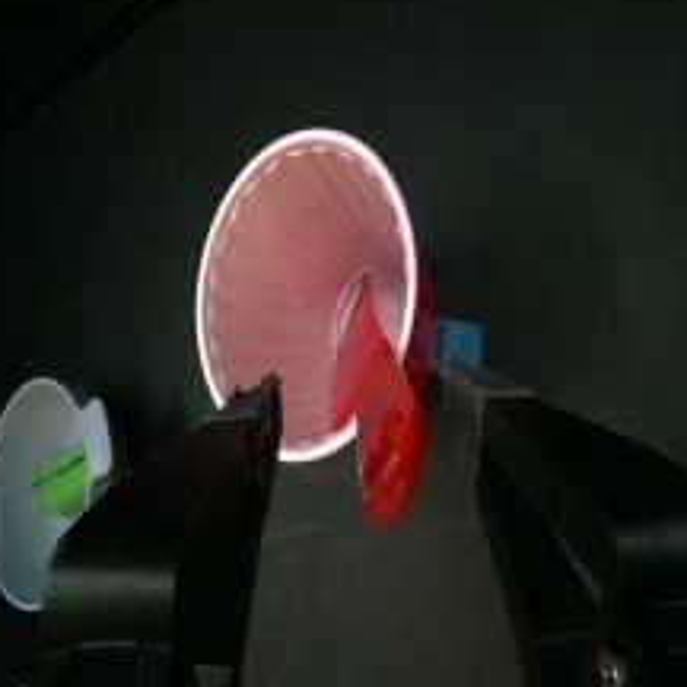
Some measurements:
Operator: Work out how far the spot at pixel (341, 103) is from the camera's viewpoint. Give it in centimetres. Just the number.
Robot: 31.8
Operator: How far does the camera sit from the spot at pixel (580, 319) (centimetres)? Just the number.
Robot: 24.4
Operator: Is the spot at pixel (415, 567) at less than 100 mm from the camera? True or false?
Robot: false
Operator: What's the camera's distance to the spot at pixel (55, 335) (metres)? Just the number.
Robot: 0.429
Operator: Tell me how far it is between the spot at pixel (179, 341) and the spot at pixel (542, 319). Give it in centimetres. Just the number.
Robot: 24.5
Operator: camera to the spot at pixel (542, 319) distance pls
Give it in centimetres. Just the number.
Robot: 25.2
